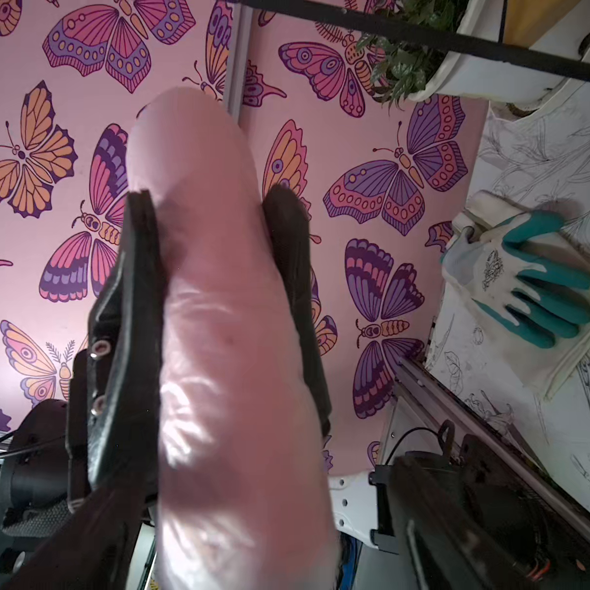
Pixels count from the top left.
- Would the teal-fingered glove remain out ahead of the end effector after it moves 14 centimetres forward?
- Yes
- how far left or right do the fingers have to go to be in line with the teal-fingered glove
(in centimetres)
- Right: 26.7 centimetres
